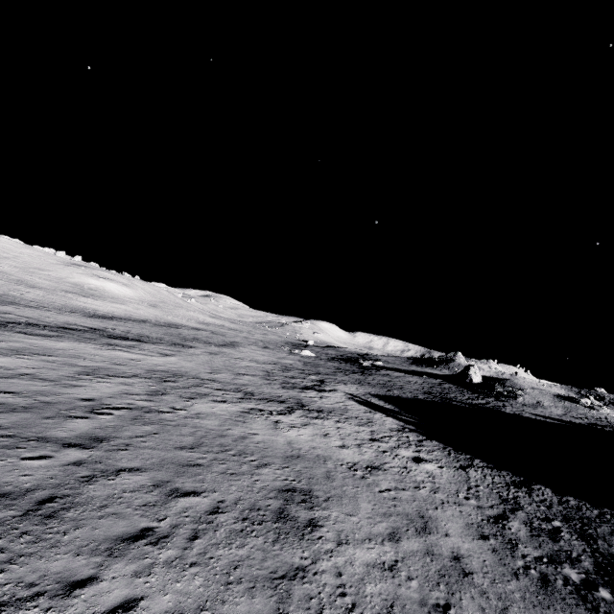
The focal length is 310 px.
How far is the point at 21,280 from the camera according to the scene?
190ft

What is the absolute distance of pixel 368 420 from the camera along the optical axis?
2614 centimetres

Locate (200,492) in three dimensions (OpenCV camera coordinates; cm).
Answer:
(-363, 636, 1052)

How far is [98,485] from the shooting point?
31.2 ft

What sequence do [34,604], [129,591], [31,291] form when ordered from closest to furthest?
1. [34,604]
2. [129,591]
3. [31,291]

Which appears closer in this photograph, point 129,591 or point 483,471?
point 129,591

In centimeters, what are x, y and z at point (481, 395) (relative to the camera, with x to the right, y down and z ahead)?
(2730, 1391, 4812)

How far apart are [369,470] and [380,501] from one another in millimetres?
2919

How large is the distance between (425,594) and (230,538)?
18.6 ft

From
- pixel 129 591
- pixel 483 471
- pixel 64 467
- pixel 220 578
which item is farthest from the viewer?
pixel 483 471

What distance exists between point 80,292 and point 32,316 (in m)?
36.3

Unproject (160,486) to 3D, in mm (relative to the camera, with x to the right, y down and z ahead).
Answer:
(-4888, 6010, 10258)

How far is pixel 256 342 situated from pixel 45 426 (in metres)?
62.3

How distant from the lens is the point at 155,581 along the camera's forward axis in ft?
22.6

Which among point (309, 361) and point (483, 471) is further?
point (309, 361)

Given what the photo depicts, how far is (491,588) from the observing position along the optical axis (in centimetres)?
944

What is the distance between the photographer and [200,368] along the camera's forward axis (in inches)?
1168

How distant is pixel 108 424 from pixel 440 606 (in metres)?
13.8

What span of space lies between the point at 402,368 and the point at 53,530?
234 ft

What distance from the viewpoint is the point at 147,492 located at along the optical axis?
32.1 feet

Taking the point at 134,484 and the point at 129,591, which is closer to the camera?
the point at 129,591

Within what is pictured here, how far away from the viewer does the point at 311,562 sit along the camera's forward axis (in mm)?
8648

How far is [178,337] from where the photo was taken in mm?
48281
